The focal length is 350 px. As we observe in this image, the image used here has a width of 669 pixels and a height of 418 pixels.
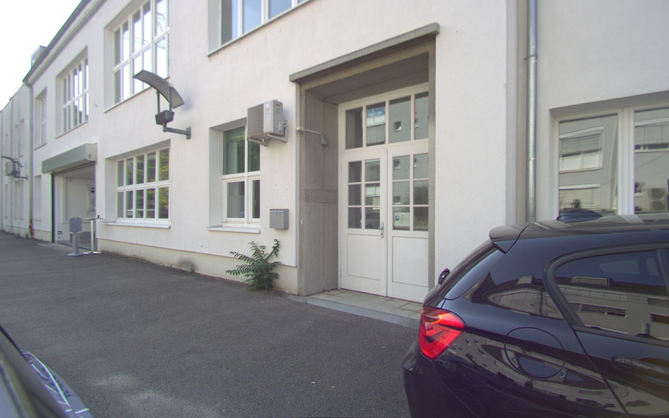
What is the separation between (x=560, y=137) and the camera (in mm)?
4134

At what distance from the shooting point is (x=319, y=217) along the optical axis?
5889 mm

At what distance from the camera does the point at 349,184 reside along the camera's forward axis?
6.08 meters

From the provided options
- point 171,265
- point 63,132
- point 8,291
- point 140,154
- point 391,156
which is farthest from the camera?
point 63,132

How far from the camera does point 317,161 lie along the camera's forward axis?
583cm

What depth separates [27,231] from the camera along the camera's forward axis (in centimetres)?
1954

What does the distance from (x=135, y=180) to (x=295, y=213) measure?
1022 cm

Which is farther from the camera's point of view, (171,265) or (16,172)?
(16,172)

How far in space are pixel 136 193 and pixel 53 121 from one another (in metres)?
9.43

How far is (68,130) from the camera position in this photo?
15.6 m

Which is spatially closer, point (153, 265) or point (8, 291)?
point (8, 291)

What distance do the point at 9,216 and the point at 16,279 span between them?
21.1 m

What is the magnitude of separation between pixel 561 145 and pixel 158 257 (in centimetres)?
893

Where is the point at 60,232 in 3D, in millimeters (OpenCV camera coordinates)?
(-12840, 1155, 16588)

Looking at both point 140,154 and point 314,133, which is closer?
point 314,133

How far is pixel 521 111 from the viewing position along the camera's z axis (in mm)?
4023

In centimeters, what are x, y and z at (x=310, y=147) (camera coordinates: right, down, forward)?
(-31, -96, 575)

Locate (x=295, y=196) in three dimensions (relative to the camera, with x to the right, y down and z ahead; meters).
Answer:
(-0.54, -0.18, 5.69)

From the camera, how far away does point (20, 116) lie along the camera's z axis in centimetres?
2117

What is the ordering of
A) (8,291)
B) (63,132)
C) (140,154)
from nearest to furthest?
(8,291) < (140,154) < (63,132)

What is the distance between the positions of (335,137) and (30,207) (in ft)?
69.7

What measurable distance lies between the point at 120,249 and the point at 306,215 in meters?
8.11

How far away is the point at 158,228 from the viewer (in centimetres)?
902
